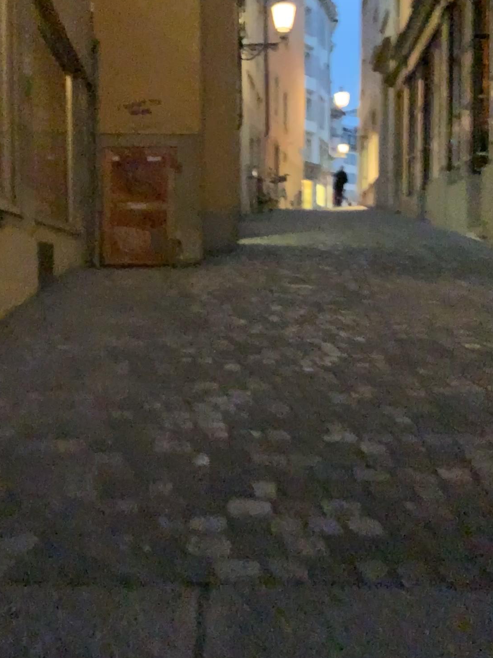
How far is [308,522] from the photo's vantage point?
1796 millimetres

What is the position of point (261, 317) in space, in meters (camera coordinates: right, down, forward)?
(0.09, -0.08, 4.57)

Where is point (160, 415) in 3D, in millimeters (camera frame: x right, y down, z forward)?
(-313, 309, 2622)

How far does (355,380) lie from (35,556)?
1773 mm

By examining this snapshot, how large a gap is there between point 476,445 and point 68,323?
2571 mm

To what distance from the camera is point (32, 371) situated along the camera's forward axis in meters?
3.17

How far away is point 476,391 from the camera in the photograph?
9.70 feet

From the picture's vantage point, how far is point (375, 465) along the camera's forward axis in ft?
7.13

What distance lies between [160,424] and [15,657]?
1287mm

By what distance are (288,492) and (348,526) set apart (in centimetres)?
24

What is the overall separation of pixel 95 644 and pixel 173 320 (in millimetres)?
3183

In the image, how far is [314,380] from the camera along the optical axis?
10.1ft

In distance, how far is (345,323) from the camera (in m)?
4.37

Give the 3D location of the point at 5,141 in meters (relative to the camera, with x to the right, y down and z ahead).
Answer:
(-1.58, -1.22, 4.60)

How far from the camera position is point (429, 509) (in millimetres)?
1882

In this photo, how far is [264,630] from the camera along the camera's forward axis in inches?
52.9

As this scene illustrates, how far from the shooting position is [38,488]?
6.43ft
